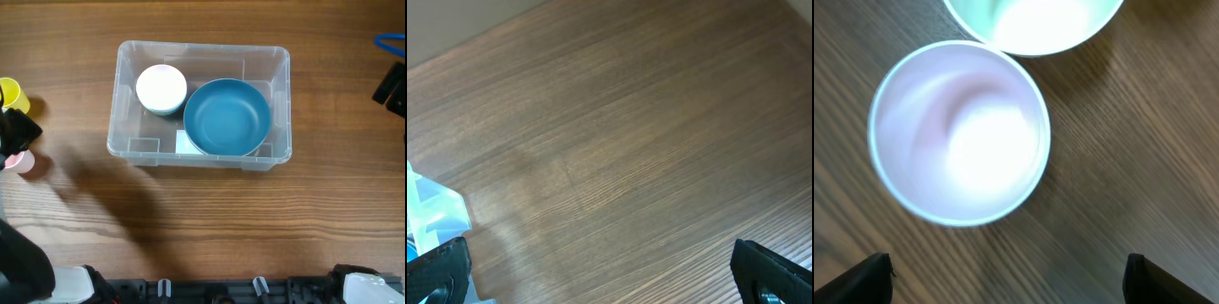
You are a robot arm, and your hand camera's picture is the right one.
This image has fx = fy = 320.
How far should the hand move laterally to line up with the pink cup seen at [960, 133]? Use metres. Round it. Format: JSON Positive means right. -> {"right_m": -0.03}
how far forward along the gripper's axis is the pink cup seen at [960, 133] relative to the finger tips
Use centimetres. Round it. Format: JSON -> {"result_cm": 13}
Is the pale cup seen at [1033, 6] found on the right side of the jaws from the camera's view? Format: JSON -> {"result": true}
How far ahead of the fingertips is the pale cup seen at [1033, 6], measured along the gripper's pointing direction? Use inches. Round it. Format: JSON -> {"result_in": 6}
